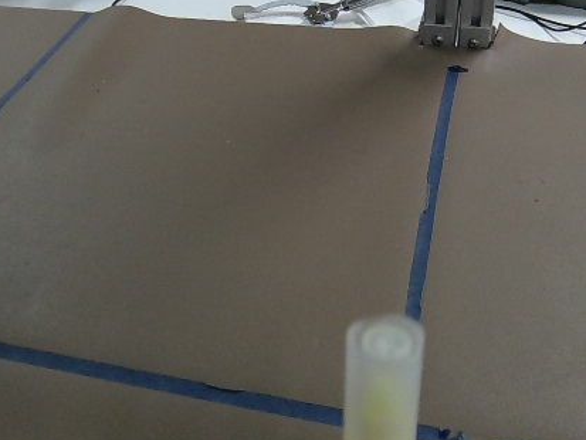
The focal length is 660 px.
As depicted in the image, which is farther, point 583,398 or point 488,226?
point 488,226

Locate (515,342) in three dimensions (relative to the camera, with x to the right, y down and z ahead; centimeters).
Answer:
(13.0, 7.2, 38.3)

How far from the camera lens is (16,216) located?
50.2 cm

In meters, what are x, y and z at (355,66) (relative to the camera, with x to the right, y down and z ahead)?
(0.058, -0.142, 0.596)

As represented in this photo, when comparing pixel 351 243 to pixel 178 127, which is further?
pixel 178 127

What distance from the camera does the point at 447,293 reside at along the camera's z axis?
413mm

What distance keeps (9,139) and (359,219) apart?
0.314 m

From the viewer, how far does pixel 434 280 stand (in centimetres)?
42.0

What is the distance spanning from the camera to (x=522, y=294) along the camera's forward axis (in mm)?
406

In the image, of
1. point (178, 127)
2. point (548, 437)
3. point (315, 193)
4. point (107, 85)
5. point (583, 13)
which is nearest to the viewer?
point (548, 437)

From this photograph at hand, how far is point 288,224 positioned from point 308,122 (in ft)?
0.382

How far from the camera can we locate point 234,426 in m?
0.368

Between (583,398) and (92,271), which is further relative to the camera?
(92,271)

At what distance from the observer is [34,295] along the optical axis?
447 millimetres

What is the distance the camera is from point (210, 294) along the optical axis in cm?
43.2

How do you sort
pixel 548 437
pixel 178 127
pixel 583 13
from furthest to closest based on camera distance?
1. pixel 583 13
2. pixel 178 127
3. pixel 548 437

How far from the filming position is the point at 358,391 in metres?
0.155

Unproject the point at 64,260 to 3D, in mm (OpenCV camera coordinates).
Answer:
(-157, 27, 466)

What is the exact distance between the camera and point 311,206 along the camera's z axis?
478 millimetres

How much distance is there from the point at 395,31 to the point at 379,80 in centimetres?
8.0

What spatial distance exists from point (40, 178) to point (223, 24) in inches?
9.97

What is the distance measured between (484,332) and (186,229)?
21.6 centimetres

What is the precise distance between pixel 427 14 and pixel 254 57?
16.8 centimetres
